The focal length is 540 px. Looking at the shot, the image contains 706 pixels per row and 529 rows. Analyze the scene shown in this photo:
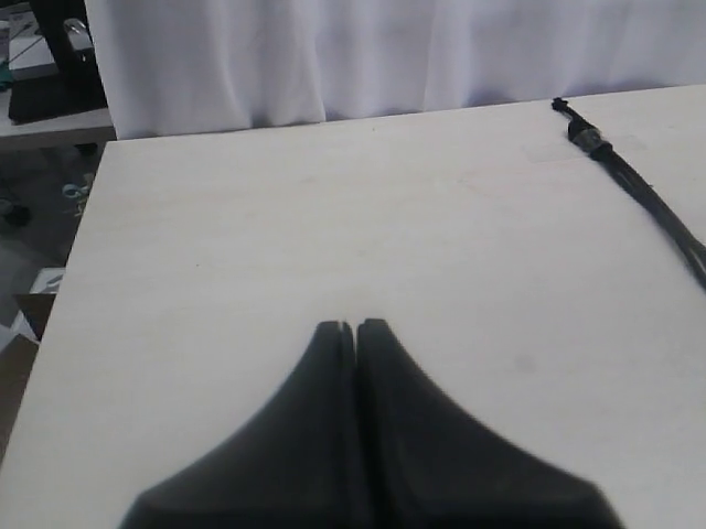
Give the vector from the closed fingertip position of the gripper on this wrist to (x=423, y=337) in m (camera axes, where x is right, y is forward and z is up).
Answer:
(0.058, 0.334, -0.050)

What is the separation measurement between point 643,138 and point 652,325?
0.920 ft

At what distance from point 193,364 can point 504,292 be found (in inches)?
10.77

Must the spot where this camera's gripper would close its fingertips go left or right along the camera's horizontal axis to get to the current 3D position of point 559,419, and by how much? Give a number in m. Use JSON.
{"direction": "right", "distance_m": 0.150}

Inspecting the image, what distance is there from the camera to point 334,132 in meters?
0.673

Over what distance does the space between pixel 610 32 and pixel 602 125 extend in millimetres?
112

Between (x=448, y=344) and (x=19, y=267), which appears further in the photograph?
(x=19, y=267)

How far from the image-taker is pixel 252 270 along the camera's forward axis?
0.515 m

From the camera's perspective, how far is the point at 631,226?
538 millimetres

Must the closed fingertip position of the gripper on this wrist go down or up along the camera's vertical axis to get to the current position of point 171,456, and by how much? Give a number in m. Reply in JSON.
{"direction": "down", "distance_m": 0.123}

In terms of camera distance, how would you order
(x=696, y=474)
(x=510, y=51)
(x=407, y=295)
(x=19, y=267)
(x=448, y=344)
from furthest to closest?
(x=19, y=267)
(x=510, y=51)
(x=407, y=295)
(x=448, y=344)
(x=696, y=474)

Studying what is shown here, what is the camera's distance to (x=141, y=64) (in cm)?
61.0

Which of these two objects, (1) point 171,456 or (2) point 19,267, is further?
(2) point 19,267

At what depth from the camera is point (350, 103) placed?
680mm

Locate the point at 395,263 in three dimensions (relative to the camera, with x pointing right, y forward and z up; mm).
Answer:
(42, 514, -23)

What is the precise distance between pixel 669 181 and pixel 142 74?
588mm

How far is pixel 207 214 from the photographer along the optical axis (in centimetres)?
57.4

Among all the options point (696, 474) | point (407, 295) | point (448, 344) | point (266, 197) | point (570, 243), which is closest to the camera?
point (696, 474)

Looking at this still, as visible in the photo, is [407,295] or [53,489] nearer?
[53,489]

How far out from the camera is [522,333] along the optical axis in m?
0.454

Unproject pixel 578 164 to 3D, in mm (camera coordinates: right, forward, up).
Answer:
(254, 610, 84)

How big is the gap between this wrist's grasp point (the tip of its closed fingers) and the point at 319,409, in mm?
42

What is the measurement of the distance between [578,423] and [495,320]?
10.2 cm

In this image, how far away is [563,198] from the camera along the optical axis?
571 mm

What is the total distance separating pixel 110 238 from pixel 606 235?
49.0 cm

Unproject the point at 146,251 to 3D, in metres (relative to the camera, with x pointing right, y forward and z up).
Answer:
(-0.202, 0.537, -0.012)

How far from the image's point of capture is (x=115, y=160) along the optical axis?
2.123 feet
